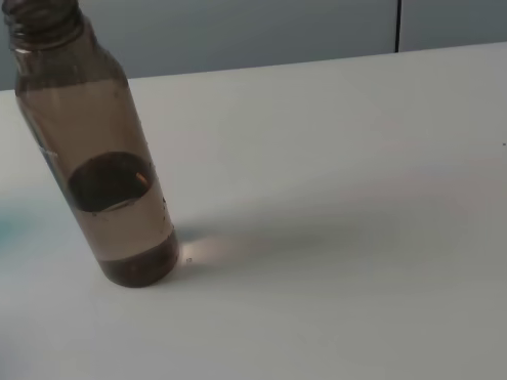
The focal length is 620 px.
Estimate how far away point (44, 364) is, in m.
0.412
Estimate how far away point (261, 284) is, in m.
0.439
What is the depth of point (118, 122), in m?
0.381
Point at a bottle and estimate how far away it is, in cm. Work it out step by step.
Position in the image: (73, 94)
Edge pixels: (44, 156), (136, 116)
Size in the image = √((136 − 44)² + (156 − 116)²) = 100 px
Real size ≈ 6.1 cm
Distance = focal length × real size / size in the image = 620 × 6.1 / 100 = 37.8 cm
